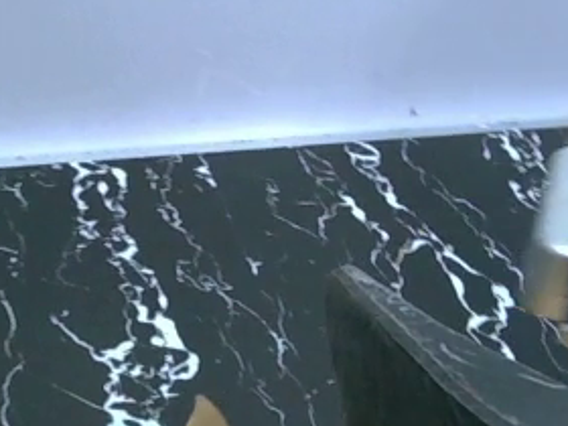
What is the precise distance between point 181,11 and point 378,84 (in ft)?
0.62

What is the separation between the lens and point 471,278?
1.770 ft

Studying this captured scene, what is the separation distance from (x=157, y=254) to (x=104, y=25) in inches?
6.71

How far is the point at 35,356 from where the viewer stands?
0.42 meters

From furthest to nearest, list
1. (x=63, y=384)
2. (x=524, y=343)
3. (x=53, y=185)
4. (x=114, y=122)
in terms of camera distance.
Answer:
(x=114, y=122), (x=53, y=185), (x=524, y=343), (x=63, y=384)

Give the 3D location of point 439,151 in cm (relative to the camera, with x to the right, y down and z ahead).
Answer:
(12.3, -5.1, 66.1)

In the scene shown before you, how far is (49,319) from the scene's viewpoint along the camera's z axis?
44.9cm

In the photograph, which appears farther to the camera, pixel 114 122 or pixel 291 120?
pixel 291 120

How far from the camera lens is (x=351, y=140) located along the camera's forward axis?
656 millimetres

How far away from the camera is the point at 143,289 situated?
1.580 ft

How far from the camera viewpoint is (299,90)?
64.4 centimetres

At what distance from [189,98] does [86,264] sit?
0.587ft

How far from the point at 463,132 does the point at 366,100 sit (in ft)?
0.29

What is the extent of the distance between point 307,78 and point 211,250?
7.48 inches

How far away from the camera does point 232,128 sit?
0.63m

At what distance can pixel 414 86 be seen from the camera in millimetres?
684

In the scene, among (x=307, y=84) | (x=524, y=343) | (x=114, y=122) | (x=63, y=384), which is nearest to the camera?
(x=63, y=384)

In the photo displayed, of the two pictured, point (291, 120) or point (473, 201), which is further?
point (291, 120)

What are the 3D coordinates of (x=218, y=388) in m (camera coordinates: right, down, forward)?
(-0.037, 0.095, 0.432)

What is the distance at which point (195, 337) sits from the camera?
0.46 metres

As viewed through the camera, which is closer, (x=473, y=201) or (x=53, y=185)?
(x=53, y=185)

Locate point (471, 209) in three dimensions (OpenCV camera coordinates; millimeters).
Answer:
(134, -3, 602)

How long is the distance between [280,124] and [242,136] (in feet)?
0.12
